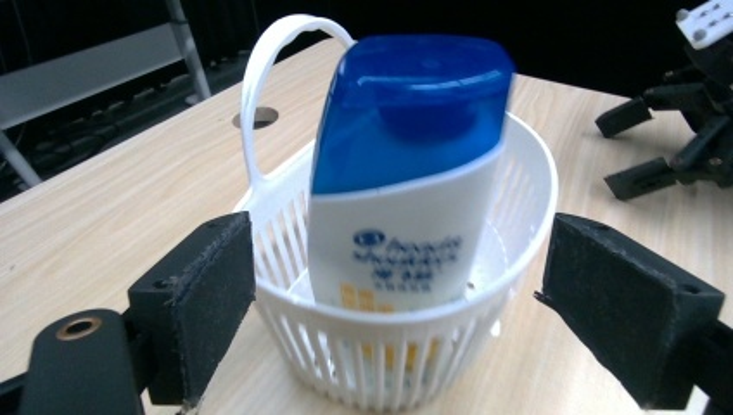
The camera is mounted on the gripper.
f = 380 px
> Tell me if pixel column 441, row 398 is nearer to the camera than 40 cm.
yep
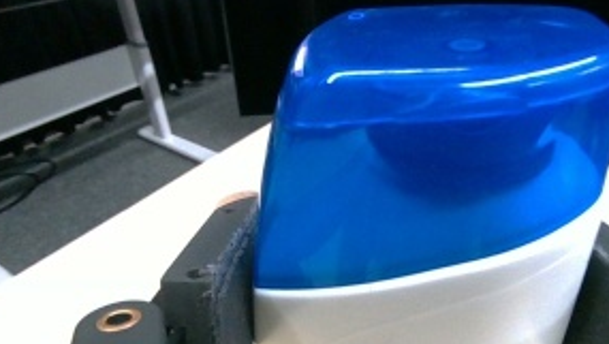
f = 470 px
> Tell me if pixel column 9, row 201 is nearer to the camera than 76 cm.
nope
